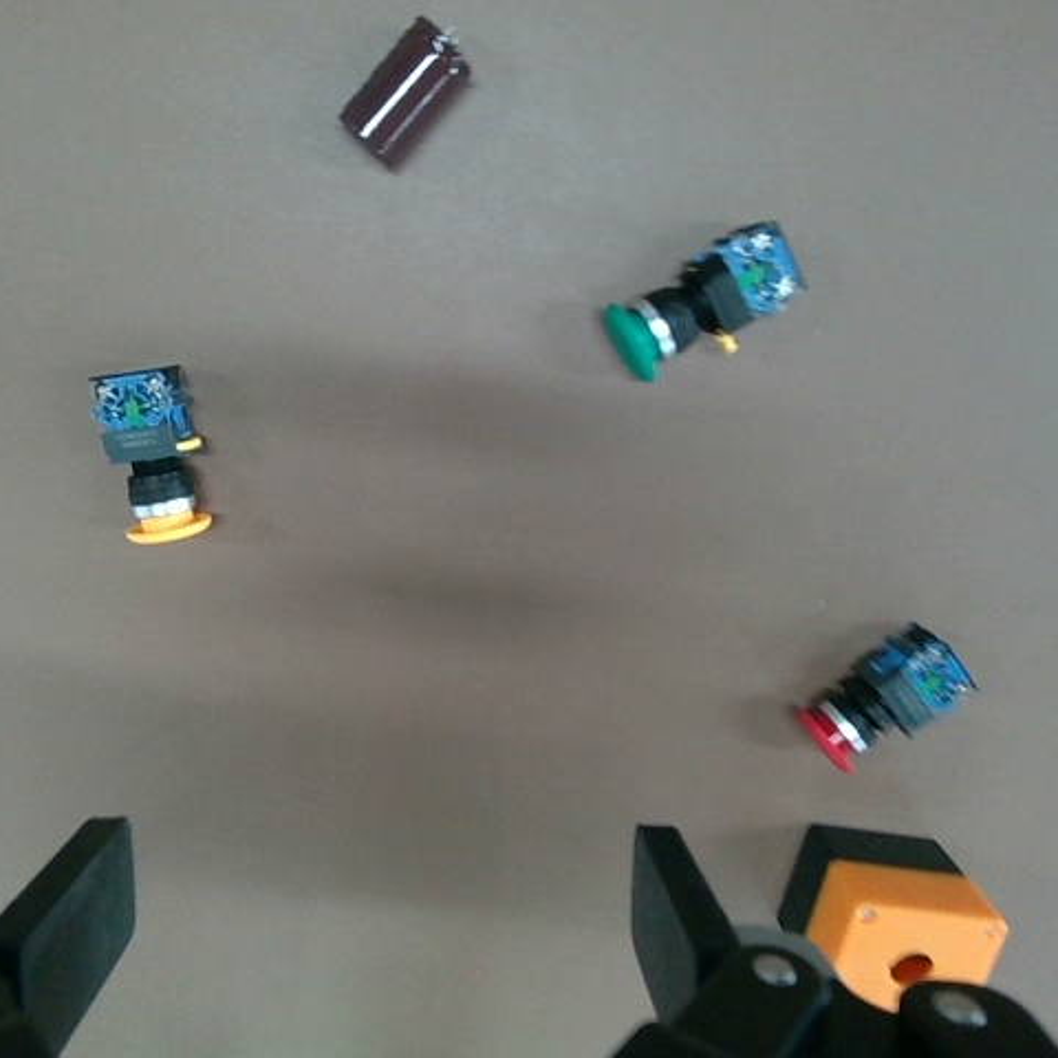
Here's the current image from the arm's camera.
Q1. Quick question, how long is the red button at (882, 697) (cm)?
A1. Lengthwise, the red button at (882, 697) comes in at around 7.9 cm.

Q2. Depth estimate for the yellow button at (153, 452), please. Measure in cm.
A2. The camera is separated from the yellow button at (153, 452) by 38.2 cm.

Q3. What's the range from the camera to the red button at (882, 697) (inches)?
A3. The red button at (882, 697) is at a depth of 16.4 in.

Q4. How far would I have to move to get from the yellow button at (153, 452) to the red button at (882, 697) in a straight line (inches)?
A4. As the crow flies, the yellow button at (153, 452) to the red button at (882, 697) is 14.4 in.

